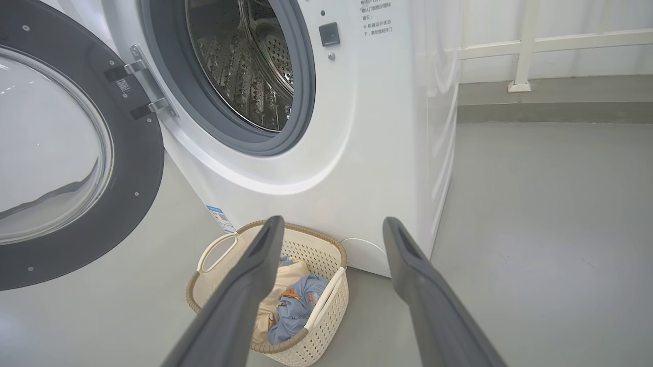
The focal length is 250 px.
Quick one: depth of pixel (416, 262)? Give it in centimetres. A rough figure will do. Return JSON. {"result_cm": 8}
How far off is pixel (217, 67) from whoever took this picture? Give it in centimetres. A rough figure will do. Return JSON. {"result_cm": 56}
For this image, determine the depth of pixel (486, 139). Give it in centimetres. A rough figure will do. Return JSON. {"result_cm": 87}
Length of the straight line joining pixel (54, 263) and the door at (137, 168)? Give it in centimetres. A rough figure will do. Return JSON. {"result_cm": 24}
